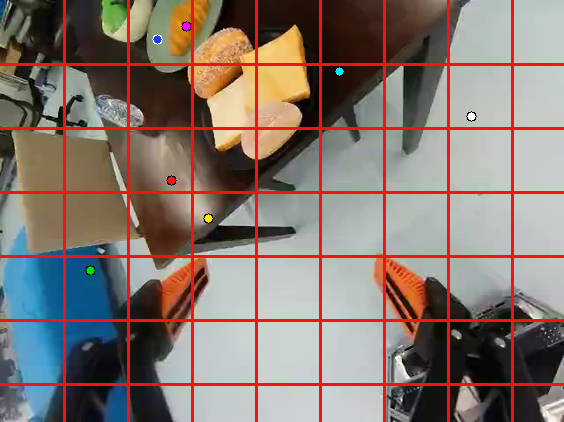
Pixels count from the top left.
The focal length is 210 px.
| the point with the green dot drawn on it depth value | 1747 mm |
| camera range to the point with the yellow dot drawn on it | 448 mm |
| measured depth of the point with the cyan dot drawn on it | 343 mm |
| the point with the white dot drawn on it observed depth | 875 mm |
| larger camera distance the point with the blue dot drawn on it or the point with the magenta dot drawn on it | the point with the blue dot drawn on it |
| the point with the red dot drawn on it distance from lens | 497 mm |
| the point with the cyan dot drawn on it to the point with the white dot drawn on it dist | 877 mm |
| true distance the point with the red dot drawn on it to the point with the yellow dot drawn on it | 147 mm |
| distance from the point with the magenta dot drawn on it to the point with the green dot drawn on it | 2116 mm |
